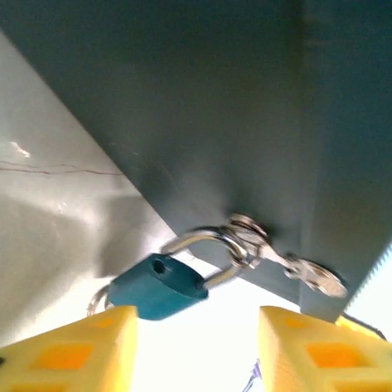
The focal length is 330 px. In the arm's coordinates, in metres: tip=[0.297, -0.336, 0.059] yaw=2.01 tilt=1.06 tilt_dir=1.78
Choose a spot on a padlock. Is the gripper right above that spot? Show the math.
Padlock: pixel (158, 288)
Spot straight below the gripper: (161, 304)
Error right in the picture ≈ 0.000 m
Error up in the picture ≈ 0.007 m
Picture right, in the arm's axes = (cos(yaw), sin(yaw)) = (cos(2.01), sin(2.01)) = (-0.425, 0.905)
Picture up, in the arm's axes = (-sin(yaw), cos(yaw)) = (-0.905, -0.425)
Move = error right × picture right + error up × picture up = 0.000 × (-0.425, 0.905) + 0.007 × (-0.905, -0.425) = (-0.006, -0.003) m
Target = tip + move = (0.297, -0.336) + (-0.006, -0.003) = (0.291, -0.339) m
Distance to move = √((-0.006)² + (-0.003)²) = 0.007 m
Lined up (within 0.02 m)? 0.007 < 0.02, so yes
